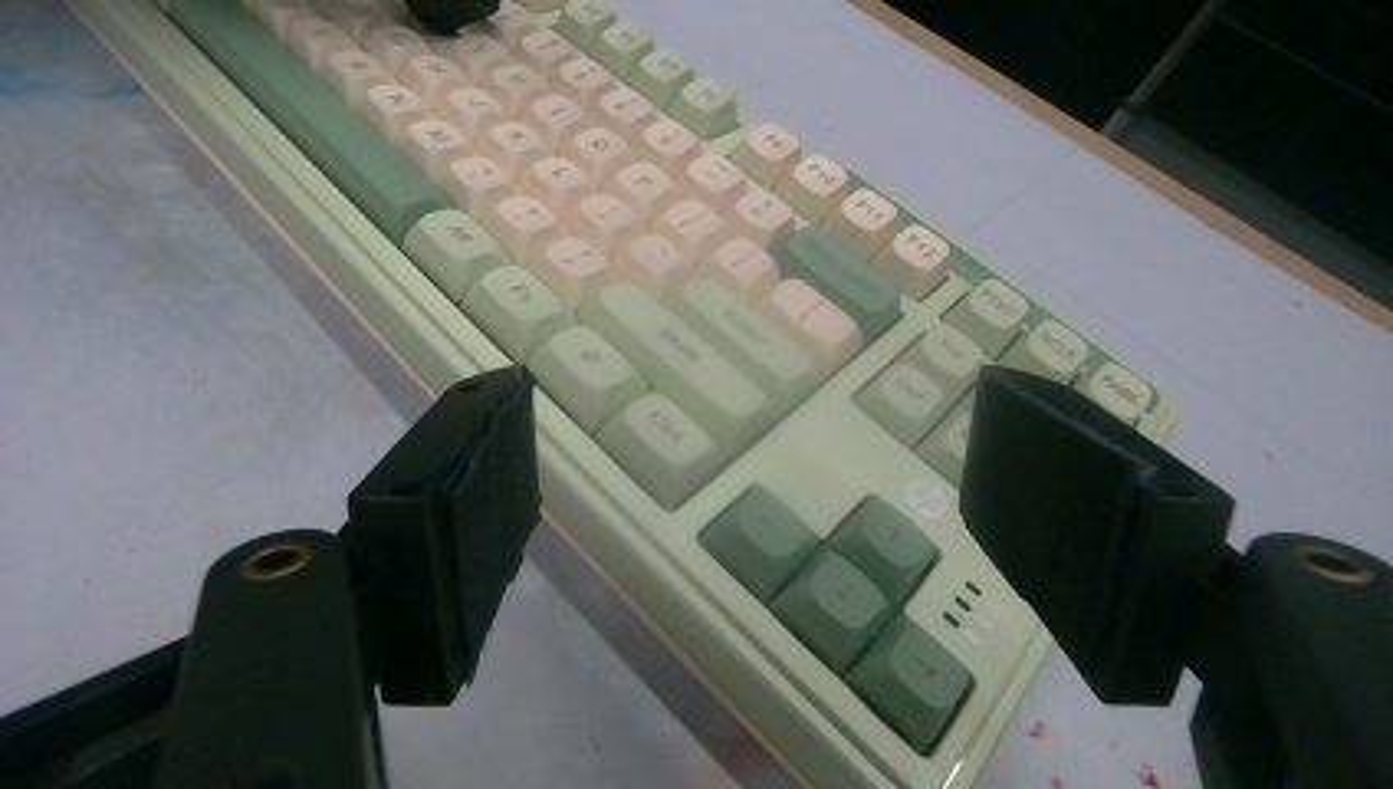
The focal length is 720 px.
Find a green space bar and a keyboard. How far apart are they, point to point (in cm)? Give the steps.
Green space bar: at (340, 139), depth ≈ 18.2 cm
Keyboard: at (560, 215), depth ≈ 19.0 cm
Difference across the image ≈ 5.8 cm
Depth difference = 19.0 − 18.2 = 0.8 cm
Distance = √(difference across the image² + depth difference²) = √(5.8² + 0.8²) = 5.9 cm
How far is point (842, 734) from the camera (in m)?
0.13
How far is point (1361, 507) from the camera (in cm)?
25.2
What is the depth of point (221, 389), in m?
0.16
